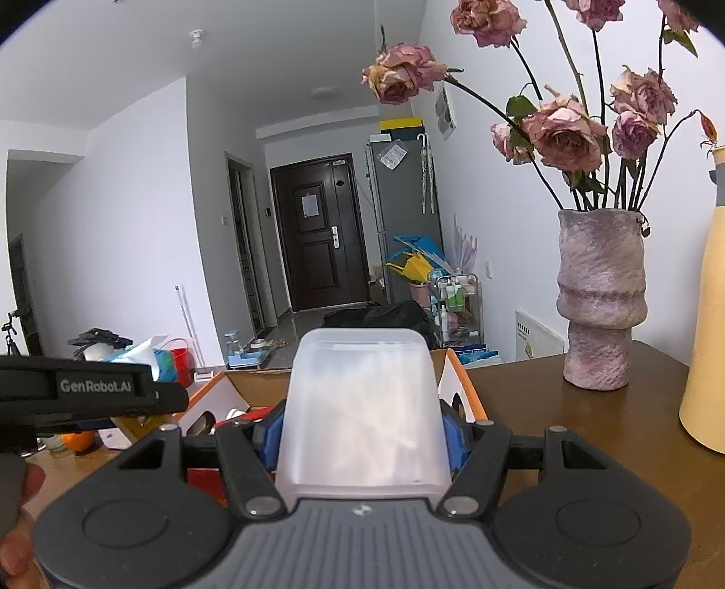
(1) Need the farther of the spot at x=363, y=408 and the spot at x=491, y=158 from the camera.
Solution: The spot at x=491, y=158 sits farther back.
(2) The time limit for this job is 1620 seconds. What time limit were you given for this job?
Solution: 1620 seconds
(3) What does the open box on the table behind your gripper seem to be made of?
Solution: It seems to be made of cardboard.
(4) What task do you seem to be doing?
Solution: Handling a whitish, rounded object with the gripper
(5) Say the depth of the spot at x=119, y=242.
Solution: Around 2.38 metres.
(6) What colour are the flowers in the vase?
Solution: Dusty pink
